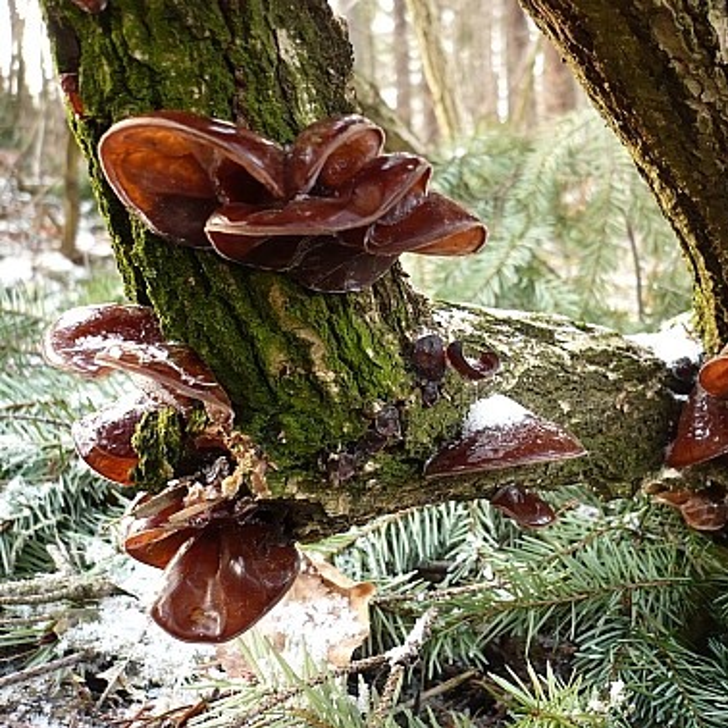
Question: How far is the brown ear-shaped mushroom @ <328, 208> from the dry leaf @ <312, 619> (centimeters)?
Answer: 26.5

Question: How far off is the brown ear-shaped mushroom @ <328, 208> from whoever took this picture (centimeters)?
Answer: 43.9

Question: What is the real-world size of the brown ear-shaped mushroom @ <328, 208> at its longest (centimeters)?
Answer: 7.4

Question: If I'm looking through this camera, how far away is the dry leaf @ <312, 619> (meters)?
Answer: 0.640

